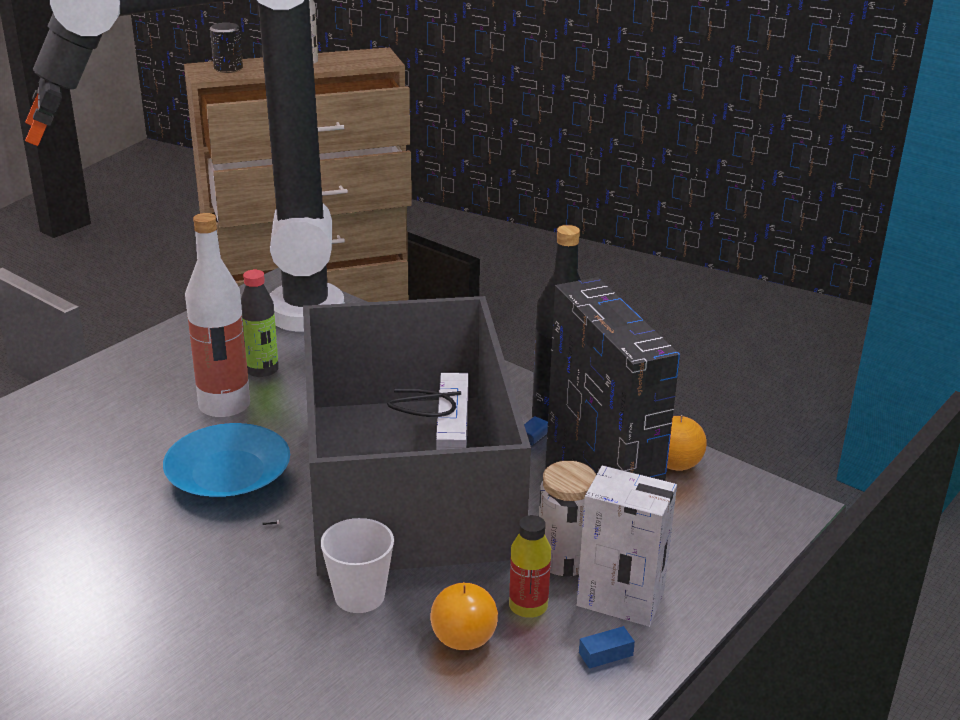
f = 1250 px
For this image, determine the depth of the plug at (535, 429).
1.78 m

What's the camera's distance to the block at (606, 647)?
1.41 m

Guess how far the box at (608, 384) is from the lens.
1.49 m

